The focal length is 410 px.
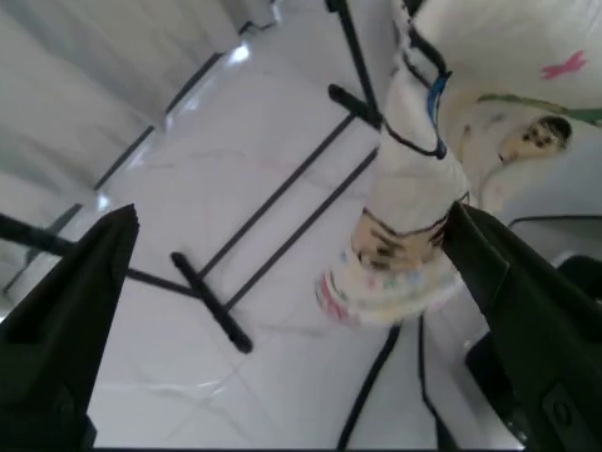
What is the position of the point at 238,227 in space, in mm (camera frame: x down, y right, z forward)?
(8, -193, 1232)

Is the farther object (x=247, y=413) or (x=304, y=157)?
(x=304, y=157)

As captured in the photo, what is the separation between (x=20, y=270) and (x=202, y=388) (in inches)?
36.76

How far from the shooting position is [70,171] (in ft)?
4.491

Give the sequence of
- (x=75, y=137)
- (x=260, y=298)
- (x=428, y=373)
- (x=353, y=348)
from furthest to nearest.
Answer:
(x=75, y=137) > (x=260, y=298) > (x=353, y=348) > (x=428, y=373)

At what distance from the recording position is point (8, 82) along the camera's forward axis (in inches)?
42.60

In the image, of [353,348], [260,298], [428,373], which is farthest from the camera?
[260,298]

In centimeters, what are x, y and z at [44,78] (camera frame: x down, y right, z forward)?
(-44.7, -77.4, 114.3)

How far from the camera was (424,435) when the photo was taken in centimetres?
90.9

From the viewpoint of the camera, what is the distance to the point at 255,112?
136.3 centimetres

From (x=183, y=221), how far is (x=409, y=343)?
77.8 centimetres

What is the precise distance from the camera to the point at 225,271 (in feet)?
3.937

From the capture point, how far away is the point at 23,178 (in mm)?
1241

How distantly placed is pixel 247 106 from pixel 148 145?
411mm

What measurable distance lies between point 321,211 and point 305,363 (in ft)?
1.359

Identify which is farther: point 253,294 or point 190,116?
point 190,116

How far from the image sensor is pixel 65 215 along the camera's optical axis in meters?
1.451

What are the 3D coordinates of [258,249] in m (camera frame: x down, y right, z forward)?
(0.070, -0.126, 1.187)

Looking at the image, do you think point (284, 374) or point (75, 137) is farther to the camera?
point (75, 137)

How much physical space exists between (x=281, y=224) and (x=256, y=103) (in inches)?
18.11

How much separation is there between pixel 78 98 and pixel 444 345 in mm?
1273

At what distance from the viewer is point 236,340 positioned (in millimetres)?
1079

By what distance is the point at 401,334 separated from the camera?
3.239ft
